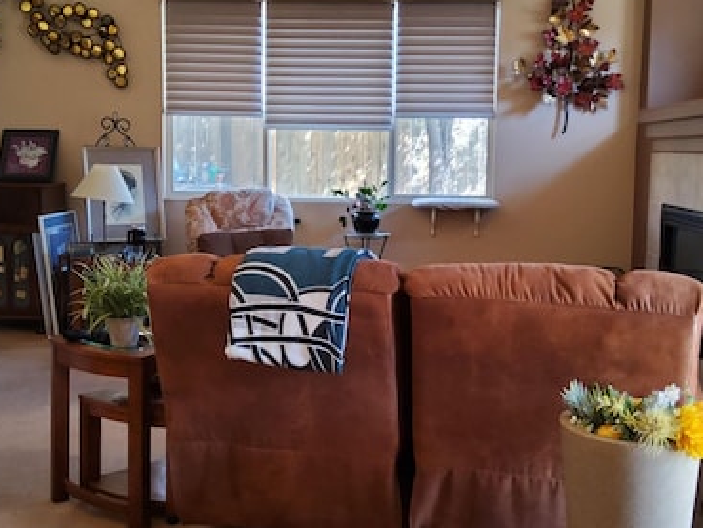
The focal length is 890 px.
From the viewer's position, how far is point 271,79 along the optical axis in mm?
6488

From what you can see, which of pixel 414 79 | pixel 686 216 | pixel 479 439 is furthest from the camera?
pixel 414 79

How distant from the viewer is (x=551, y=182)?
21.1 ft

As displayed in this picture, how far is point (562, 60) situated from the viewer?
6.27 meters

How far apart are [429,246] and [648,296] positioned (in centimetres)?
416

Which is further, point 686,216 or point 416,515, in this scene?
point 686,216

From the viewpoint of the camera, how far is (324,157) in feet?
21.7

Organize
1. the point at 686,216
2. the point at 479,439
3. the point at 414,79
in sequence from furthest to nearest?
the point at 414,79
the point at 686,216
the point at 479,439

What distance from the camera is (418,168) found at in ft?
21.5

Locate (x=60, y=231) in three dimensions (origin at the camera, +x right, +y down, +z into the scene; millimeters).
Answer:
(-1572, -176, 4856)

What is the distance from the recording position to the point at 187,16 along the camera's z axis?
6455 millimetres

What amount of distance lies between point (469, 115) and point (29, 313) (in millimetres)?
3403

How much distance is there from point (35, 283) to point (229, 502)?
3892 millimetres

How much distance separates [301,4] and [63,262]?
2.53 metres

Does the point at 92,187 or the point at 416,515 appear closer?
the point at 416,515

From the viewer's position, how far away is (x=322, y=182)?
6.66 metres

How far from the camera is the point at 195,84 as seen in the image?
6.53 meters

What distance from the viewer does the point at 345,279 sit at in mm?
2570

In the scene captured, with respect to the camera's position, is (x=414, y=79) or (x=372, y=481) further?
(x=414, y=79)

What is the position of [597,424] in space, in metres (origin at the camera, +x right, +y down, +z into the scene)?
(0.58, 0.37, 2.09)

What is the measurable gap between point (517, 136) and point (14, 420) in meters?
3.87

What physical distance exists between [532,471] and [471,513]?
0.24 meters

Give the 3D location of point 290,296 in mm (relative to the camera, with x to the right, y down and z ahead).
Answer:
(-175, 93, 2577)
